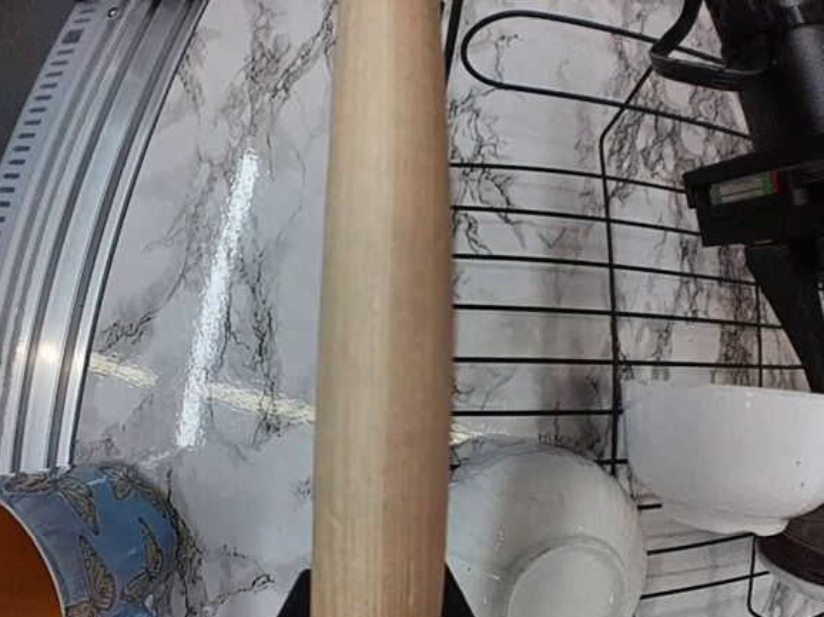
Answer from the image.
In the pointing direction, the distance still to close between the jaws and the white bowl at column 730, row 456 is 0.039 m.
The gap between the jaw tips and the grey butterfly mug at column 49, row 559 is about 0.124 m.
From the hand's current position, the white bowl at column 730, row 456 is to the right.
